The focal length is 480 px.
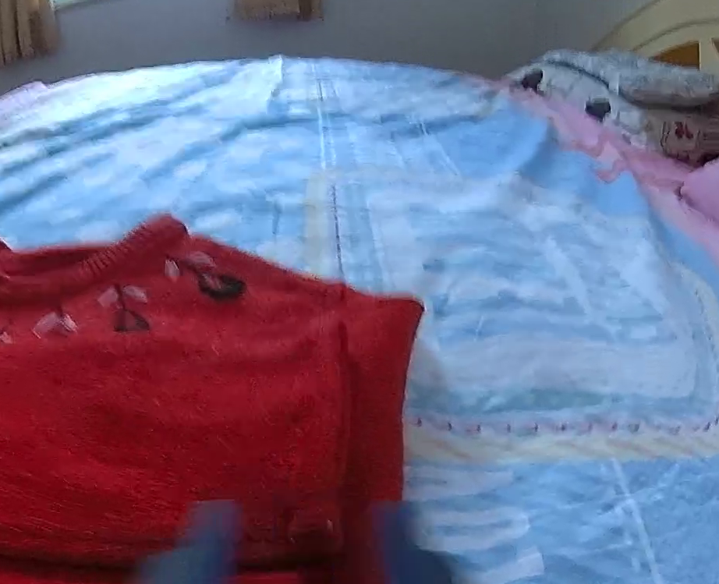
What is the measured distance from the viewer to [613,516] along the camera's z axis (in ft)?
0.497

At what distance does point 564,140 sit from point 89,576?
2.375 ft

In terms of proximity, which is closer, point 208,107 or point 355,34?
point 208,107

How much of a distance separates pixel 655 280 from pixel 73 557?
1.213ft

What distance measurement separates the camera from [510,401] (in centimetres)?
20.2

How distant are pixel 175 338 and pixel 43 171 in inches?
14.39

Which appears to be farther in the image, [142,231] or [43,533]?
[142,231]

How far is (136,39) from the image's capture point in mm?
1689

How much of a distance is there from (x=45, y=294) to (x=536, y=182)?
42.3cm

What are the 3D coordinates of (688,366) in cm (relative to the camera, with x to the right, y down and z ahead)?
(19.5, 3.2, 23.3)

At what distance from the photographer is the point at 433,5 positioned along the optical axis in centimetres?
171.1

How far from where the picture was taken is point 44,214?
1.083ft

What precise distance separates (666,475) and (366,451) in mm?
137

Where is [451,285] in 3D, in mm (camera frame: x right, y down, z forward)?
(52, -4, 269)

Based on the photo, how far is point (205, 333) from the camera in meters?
0.196

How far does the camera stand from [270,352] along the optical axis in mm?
178

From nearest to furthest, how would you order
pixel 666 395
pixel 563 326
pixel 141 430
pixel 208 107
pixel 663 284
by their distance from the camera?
pixel 141 430 < pixel 666 395 < pixel 563 326 < pixel 663 284 < pixel 208 107

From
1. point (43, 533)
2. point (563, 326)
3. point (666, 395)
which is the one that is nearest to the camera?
point (43, 533)

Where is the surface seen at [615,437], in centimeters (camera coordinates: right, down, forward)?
(11.6, 5.8, 18.5)

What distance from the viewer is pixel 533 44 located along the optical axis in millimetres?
1806

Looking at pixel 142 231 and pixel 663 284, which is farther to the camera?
pixel 663 284

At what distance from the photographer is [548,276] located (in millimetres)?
292

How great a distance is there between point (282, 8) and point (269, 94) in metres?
1.230
